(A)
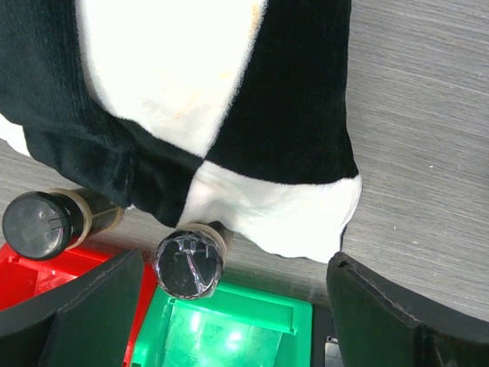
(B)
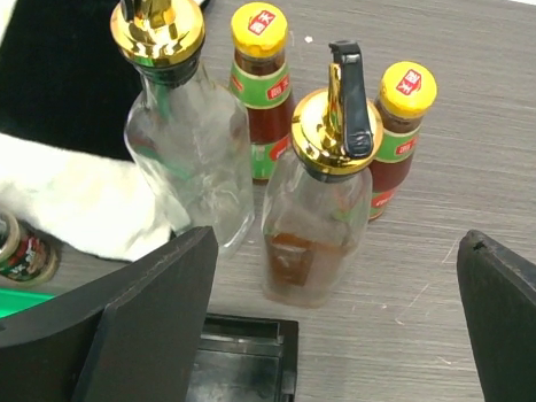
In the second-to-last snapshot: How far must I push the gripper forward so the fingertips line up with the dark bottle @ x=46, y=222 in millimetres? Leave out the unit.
53
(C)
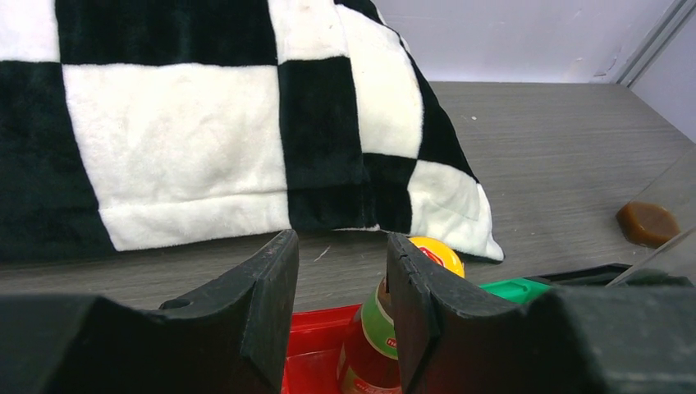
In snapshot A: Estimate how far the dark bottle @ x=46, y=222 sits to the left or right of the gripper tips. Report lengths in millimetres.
106 to the left
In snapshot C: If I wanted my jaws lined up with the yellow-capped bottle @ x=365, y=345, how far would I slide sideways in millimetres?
13 to the right
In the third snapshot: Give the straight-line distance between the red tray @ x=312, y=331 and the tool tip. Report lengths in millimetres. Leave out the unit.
157
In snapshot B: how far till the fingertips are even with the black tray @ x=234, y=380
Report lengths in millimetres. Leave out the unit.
45
